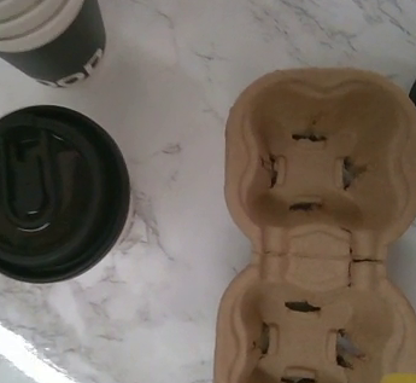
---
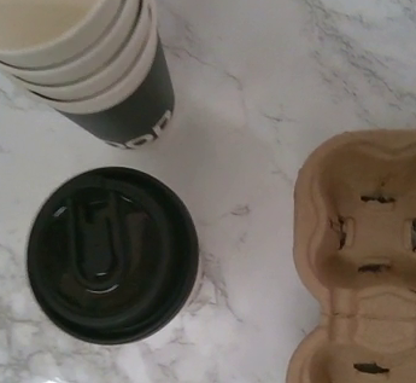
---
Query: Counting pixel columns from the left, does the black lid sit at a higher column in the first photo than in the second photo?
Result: no
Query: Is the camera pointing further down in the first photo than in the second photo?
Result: yes
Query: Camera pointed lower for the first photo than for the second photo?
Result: yes
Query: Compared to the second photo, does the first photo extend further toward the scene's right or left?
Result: right
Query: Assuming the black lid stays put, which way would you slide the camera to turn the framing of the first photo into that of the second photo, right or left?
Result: left
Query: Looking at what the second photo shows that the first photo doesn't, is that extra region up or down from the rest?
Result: up
